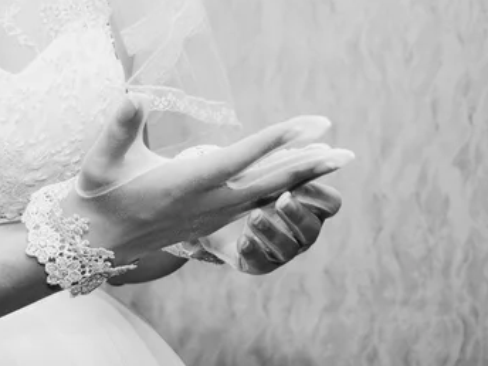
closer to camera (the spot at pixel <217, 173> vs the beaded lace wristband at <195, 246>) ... The spot at pixel <217, 173>
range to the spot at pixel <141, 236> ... 27.2 inches
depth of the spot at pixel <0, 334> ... 30.2 inches
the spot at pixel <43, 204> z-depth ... 27.9 inches
